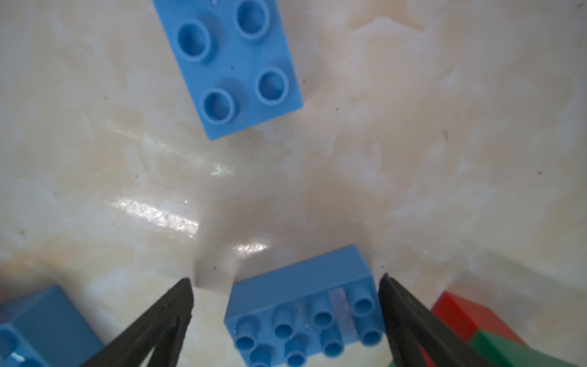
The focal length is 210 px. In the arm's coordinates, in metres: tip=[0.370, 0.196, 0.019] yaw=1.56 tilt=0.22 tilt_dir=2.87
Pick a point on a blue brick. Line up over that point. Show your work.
Blue brick: at (227, 40)
Spot straight below the gripper: (288, 294)
Error right in the picture ~ -0.019 m
Error up in the picture ~ 0.095 m
Picture right, in the arm's axes = (cos(yaw), sin(yaw)) = (cos(1.56), sin(1.56)) = (0.011, 1.000)
Picture up, in the arm's axes = (-sin(yaw), cos(yaw)) = (-1.000, 0.011)
Move = error right * picture right + error up * picture up = -0.019 * (0.011, 1.000) + 0.095 * (-1.000, 0.011) = (-0.095, -0.018) m
Goal = tip + move = (0.370, 0.196) + (-0.095, -0.018) = (0.275, 0.178) m
Distance to move = sqrt((-0.095)**2 + (-0.018)**2) = 0.097 m
Already lined up (within 0.02 m)? 0.097 >= 0.02, so no
